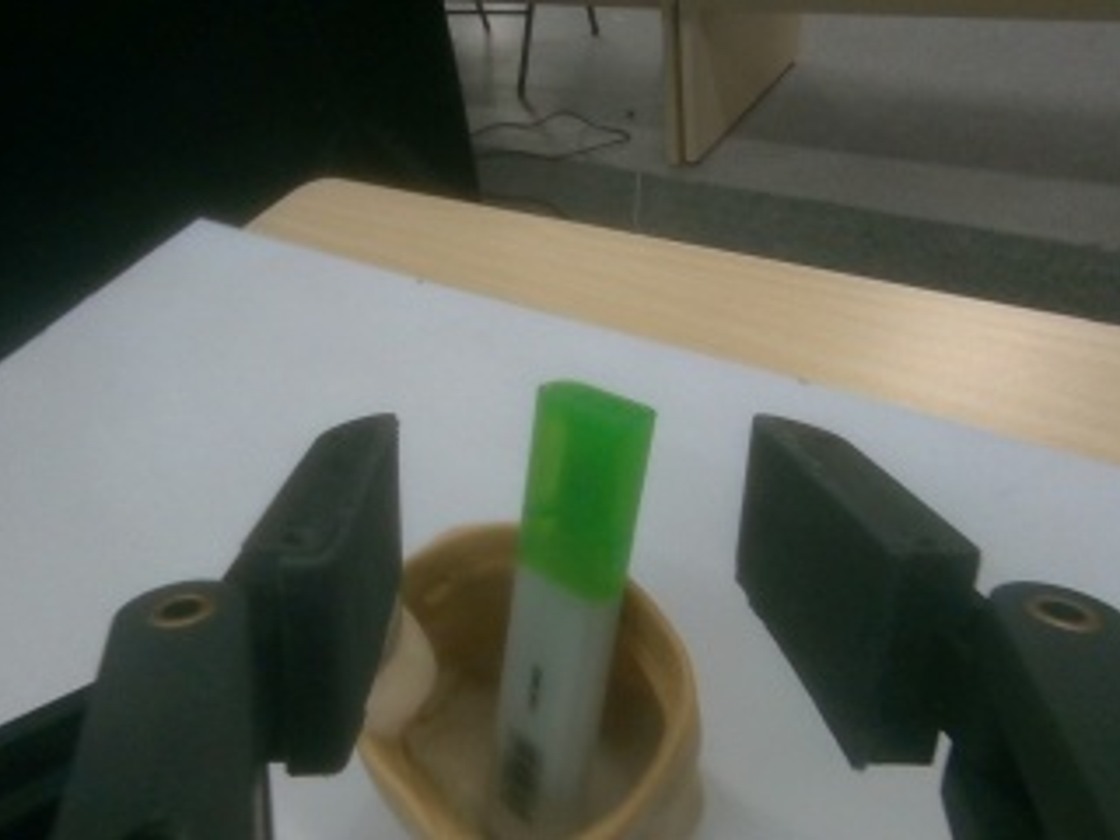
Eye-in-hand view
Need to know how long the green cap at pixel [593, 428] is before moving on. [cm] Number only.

3.9

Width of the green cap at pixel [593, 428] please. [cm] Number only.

2.1

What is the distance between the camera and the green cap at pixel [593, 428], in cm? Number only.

14.5

